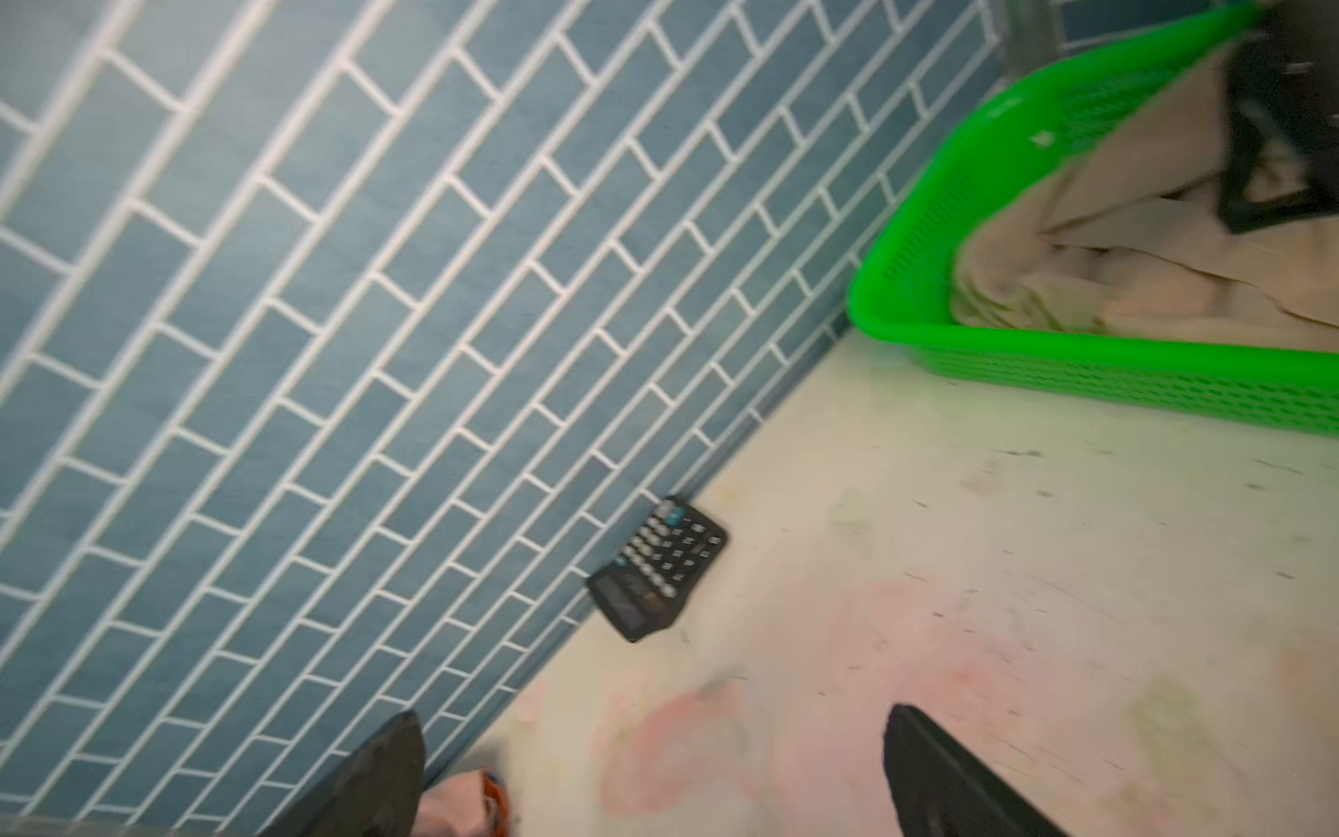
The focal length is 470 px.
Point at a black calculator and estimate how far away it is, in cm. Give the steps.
Pixel: (639, 588)
Edges: (610, 621), (707, 518)
Size in the image = sqrt((707 - 610)^2 + (621 - 518)^2) = 141 px
Actual size ≈ 14.4 cm
Distance = focal length * actual size / size in the image = 470 * 14.4 / 141 = 48.0 cm
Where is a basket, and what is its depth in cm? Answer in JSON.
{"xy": [1053, 114], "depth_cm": 39.5}
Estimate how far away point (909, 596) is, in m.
0.353
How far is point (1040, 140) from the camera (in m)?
0.407
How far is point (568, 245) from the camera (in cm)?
40.5
